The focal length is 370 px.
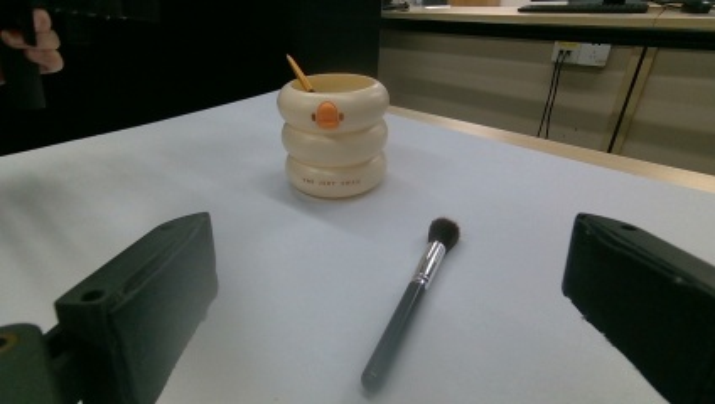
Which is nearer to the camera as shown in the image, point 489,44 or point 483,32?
point 483,32

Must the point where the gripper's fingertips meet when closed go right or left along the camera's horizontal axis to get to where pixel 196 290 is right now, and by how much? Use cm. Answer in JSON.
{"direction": "left", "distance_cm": 4.3}

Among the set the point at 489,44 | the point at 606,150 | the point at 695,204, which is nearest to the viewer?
the point at 695,204

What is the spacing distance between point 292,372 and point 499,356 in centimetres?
11.2

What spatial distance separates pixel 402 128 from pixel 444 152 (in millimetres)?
94

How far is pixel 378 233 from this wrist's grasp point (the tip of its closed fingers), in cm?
19.0

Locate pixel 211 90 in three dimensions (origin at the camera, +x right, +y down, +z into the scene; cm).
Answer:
(-40.4, -30.9, 101.2)

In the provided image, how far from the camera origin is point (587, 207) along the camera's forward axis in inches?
12.78

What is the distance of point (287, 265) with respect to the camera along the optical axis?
26.9cm

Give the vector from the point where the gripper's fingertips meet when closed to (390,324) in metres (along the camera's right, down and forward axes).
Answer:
(0.010, 0.064, 0.097)

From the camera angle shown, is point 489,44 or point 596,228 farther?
point 489,44

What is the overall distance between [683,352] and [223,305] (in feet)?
0.750

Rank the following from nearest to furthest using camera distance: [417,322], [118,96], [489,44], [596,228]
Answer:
[596,228]
[417,322]
[118,96]
[489,44]

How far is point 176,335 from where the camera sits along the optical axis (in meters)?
0.070

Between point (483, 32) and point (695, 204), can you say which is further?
point (483, 32)

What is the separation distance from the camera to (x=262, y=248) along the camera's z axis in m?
0.287

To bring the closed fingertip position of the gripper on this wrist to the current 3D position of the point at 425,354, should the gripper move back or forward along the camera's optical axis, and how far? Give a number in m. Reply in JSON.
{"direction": "forward", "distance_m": 0.088}

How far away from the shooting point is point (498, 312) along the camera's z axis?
0.224 m

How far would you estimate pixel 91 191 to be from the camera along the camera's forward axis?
374mm

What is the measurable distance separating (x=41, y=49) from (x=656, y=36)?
1.170 metres

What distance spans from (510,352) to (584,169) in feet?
0.909

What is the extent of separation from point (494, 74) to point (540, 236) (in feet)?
4.575

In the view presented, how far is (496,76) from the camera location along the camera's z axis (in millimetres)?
1499

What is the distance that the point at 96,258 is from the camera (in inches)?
10.97

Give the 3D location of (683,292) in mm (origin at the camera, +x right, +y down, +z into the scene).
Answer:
(52, 15, 58)

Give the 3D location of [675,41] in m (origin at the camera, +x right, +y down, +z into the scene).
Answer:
(0.749, -0.378, 0.858)

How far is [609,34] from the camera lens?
92.7 centimetres
